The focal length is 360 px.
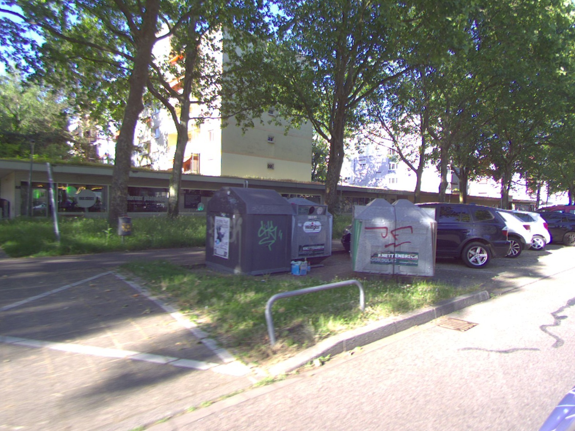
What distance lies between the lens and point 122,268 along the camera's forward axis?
724cm

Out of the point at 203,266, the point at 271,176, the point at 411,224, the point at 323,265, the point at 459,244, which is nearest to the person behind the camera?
the point at 411,224

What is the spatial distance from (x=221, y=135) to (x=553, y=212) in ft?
85.1

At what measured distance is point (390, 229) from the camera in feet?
22.2

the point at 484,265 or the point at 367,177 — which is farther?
the point at 367,177

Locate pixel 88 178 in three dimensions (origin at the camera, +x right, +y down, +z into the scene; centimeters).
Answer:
(-1341, -240, 2455)

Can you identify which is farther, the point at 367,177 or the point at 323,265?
the point at 367,177

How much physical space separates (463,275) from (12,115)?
48.0 m

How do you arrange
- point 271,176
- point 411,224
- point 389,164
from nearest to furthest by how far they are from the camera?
point 411,224 → point 271,176 → point 389,164

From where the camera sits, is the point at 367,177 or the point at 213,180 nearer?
the point at 213,180

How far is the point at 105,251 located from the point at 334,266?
5.71m

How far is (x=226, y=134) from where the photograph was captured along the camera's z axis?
111 feet

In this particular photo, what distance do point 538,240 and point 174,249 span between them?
13.3m

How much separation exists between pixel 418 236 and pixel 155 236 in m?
7.24

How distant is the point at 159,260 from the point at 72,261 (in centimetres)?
181

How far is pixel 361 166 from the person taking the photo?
255 ft

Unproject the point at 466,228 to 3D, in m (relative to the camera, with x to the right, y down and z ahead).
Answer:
(4.70, 0.32, 9.54)

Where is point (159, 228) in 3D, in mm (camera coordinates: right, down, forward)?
(-4057, 399, 11523)

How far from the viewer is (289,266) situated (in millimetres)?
7864

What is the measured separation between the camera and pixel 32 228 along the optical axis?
1150 cm

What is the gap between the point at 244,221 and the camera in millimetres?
7186

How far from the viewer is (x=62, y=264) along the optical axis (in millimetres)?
7377

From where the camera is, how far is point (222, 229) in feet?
25.6
